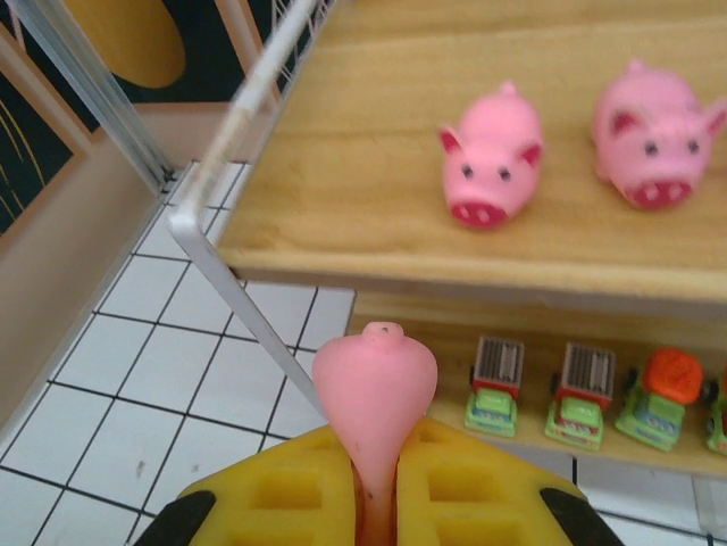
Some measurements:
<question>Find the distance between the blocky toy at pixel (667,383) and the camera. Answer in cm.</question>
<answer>24.2 cm.</answer>
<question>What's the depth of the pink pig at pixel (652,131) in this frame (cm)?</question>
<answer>12.9 cm.</answer>
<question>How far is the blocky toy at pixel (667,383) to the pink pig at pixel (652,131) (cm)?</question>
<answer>17.2 cm.</answer>
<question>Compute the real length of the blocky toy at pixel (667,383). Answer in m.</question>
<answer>0.056 m.</answer>
